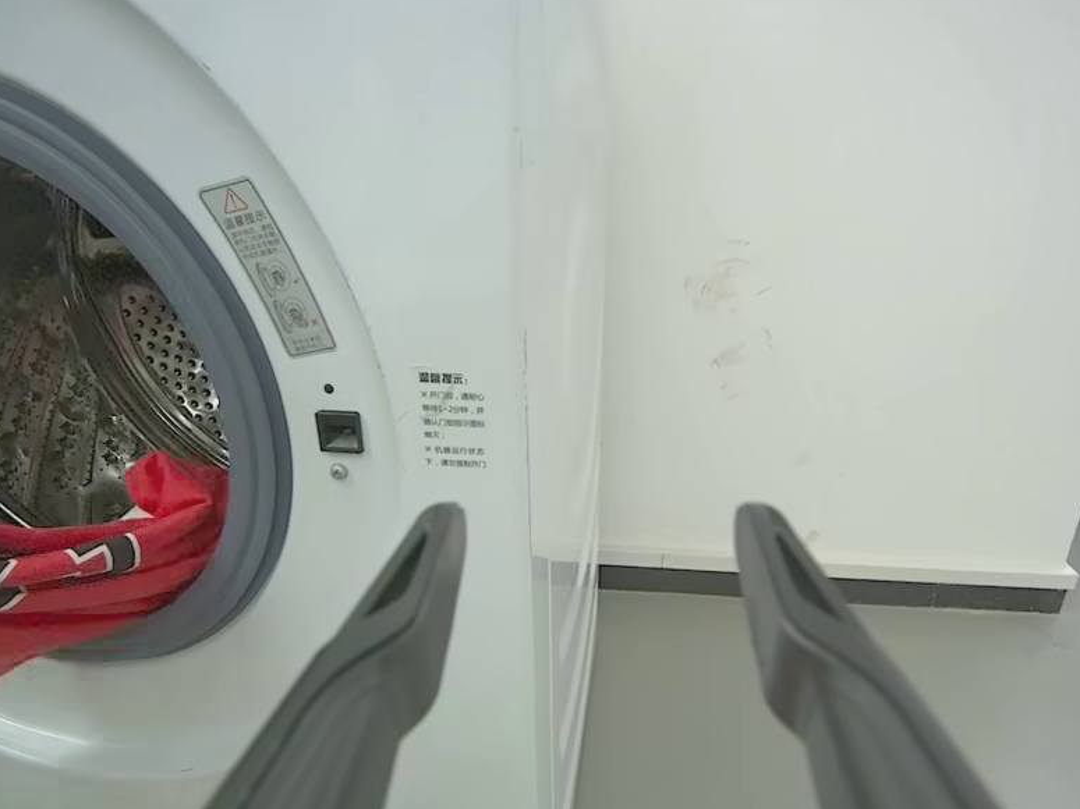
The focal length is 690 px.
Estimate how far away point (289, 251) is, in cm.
31.4
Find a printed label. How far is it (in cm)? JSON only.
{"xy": [454, 447], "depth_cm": 32.6}
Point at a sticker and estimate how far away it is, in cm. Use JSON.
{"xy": [237, 208], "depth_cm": 30.8}
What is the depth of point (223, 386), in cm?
34.1
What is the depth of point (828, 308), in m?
0.870
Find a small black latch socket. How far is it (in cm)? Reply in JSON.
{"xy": [336, 423], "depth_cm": 34.9}
